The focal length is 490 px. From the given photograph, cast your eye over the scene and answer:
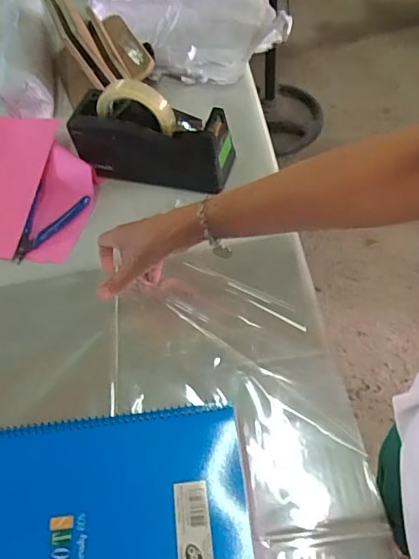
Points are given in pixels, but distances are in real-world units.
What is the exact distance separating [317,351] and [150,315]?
188 mm

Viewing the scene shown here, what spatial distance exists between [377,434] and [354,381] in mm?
136

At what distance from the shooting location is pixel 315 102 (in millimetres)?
1819

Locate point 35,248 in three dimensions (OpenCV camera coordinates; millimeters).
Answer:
(-220, -40, 615)

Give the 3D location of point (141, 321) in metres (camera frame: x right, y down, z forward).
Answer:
(-0.078, 0.048, 0.563)

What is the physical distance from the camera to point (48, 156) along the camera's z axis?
0.66 metres

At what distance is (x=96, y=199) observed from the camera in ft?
2.11

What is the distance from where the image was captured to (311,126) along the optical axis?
168.2cm

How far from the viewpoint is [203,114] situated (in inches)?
29.24

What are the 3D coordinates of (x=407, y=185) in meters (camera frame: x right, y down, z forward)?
(0.144, -0.069, 0.361)

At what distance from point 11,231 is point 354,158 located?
0.44m

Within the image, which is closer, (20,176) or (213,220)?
(213,220)

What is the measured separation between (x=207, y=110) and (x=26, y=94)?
264mm

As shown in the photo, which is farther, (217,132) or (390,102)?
(390,102)

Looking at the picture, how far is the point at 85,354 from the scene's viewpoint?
1.817ft

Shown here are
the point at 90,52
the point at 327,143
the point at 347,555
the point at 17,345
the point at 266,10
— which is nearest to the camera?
the point at 347,555

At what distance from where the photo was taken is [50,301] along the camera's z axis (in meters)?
0.58

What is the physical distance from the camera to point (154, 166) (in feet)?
2.03

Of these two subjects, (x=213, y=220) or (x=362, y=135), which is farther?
(x=362, y=135)

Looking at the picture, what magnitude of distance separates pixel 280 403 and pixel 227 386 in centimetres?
5.6

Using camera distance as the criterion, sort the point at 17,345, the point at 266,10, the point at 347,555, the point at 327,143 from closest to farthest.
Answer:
the point at 347,555 < the point at 17,345 < the point at 266,10 < the point at 327,143

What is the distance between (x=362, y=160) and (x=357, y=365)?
1.03m

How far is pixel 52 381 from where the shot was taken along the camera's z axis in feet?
1.79
